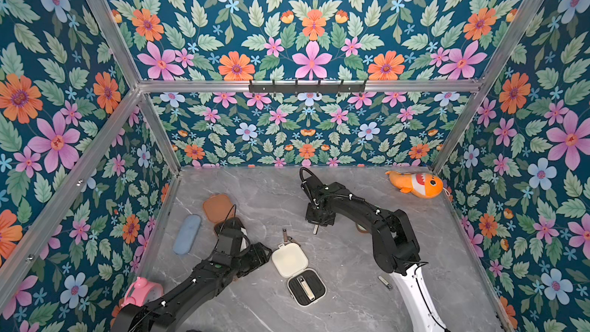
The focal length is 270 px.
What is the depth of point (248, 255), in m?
0.793
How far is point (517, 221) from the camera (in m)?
0.839
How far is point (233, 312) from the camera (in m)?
0.846
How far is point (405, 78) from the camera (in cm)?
94.8
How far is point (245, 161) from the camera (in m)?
1.241
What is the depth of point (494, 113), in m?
0.920
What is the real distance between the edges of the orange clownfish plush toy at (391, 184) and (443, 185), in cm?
19.0
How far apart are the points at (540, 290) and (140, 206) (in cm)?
131.0
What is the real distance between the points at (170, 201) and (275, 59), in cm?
71.1
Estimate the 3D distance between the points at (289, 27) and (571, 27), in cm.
71.2
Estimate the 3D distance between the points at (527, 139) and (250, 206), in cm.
93.0
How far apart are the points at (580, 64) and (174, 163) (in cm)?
135.2
